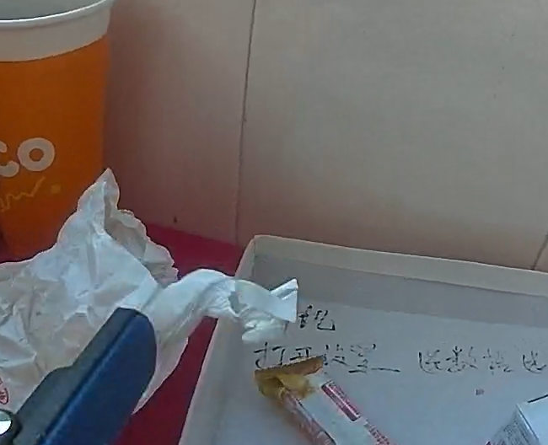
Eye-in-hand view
| depth to the spot at (476, 40) (inches) | 9 |
| camera range to the spot at (213, 408) (inches) | 9 |
| point-to-point distance the spot at (213, 408)–the spot at (438, 397) (inches) | 5 |
| camera range to the spot at (438, 397) (inches) | 10 |
| depth of the spot at (449, 383) (inches) | 11 |
